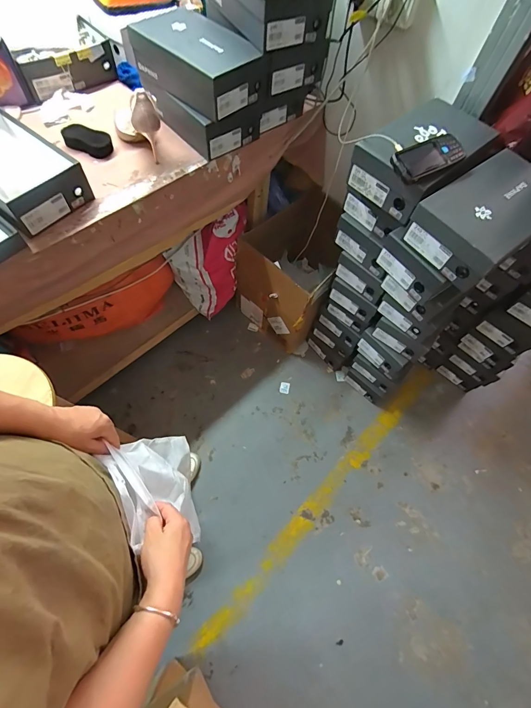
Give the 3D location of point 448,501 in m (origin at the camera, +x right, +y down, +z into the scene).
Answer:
(0.645, 0.518, 1.205)

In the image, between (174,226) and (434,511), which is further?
(434,511)

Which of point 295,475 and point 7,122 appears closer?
point 7,122

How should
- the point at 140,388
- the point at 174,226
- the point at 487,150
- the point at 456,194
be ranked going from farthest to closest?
the point at 140,388 > the point at 174,226 > the point at 487,150 > the point at 456,194

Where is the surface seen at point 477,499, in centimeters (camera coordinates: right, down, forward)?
(75.5, 51.7, 121.7)

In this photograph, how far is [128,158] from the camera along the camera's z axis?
880mm

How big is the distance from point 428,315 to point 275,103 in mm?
690

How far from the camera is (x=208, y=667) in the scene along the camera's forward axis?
0.959 meters

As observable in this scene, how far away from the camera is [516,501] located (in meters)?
1.225

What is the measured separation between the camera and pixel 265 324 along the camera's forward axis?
4.578 feet

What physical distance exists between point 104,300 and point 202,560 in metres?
0.863

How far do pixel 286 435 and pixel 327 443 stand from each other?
0.156 meters

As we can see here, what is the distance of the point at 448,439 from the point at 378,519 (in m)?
0.413

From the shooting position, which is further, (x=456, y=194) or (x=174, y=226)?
(x=174, y=226)

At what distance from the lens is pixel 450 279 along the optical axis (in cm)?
67.9

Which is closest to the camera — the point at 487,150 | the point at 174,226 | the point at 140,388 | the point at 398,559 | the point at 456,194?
the point at 456,194

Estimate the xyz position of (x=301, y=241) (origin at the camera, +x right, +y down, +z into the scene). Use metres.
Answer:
(0.155, -0.478, 1.455)

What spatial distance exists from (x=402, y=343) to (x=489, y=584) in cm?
83.3

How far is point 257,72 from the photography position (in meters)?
0.813

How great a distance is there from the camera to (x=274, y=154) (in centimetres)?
102.8

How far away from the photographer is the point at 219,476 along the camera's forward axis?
1199mm

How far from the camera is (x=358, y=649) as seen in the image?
1007 mm

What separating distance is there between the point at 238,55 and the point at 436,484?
140.0 cm
